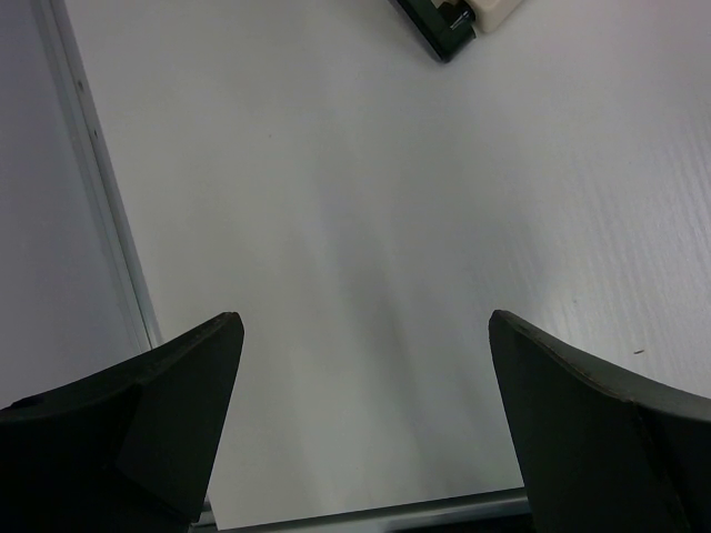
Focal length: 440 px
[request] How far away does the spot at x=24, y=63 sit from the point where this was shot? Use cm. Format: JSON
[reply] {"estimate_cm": 36.4}
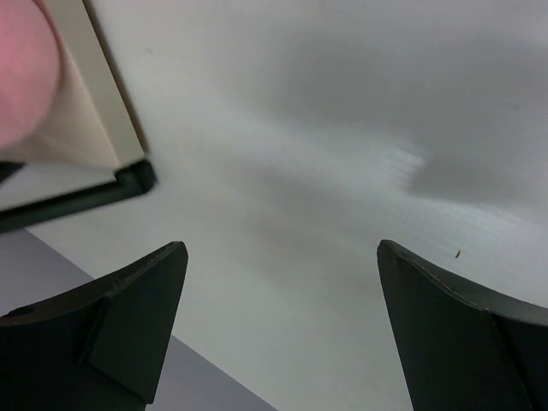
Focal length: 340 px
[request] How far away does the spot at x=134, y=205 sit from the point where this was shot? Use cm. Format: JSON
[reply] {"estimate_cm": 30.6}
